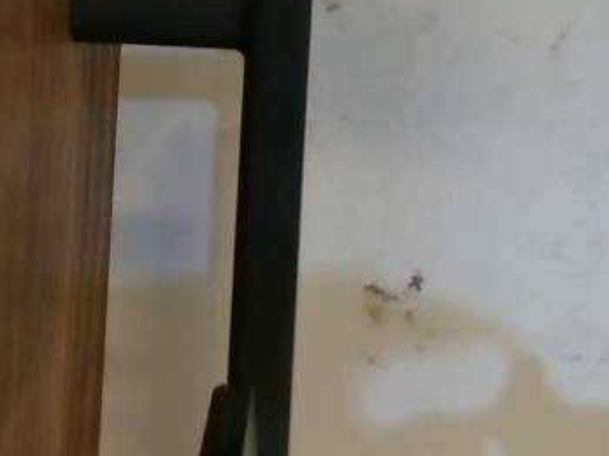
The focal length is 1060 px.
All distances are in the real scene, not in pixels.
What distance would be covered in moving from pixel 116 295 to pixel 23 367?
86 mm

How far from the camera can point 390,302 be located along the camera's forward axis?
0.998 feet

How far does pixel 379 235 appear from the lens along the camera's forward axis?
305 mm

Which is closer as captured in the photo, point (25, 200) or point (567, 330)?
point (25, 200)

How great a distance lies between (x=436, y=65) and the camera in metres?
0.31

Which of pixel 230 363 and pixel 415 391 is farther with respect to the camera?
pixel 415 391

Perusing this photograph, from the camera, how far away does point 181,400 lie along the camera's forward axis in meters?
0.31

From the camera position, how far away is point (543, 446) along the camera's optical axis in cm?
30.0

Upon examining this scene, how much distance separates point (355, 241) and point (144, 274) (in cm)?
6.2

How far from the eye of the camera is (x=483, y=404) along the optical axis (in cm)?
30.1

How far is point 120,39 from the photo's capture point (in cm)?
24.5

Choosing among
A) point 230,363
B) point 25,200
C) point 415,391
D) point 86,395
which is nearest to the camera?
point 25,200

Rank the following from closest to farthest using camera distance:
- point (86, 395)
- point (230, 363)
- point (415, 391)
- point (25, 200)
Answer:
1. point (25, 200)
2. point (230, 363)
3. point (86, 395)
4. point (415, 391)

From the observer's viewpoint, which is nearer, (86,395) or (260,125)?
(260,125)

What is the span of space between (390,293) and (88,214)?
8.9cm

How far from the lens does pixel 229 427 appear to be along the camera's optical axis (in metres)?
0.16

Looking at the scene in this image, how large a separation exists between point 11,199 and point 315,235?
0.375 ft

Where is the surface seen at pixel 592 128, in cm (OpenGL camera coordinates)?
(8.2, 2.8, -30.3)

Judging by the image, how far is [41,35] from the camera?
22.6cm

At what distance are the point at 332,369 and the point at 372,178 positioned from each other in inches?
2.22

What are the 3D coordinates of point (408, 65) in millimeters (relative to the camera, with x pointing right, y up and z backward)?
(30, 47, -307)

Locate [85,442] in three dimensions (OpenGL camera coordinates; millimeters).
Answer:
(-58, -57, -282)

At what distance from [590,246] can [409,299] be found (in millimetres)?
53
